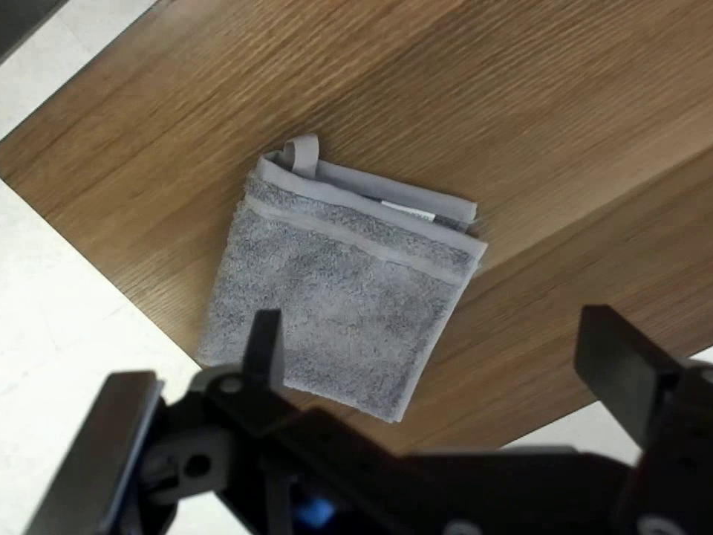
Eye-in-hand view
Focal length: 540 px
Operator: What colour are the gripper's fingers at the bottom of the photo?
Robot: Black
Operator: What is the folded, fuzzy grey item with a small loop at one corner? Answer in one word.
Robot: Towel
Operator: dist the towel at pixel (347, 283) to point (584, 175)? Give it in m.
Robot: 0.189 m
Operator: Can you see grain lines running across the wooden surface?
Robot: Yes, grain lines run across the wooden surface.
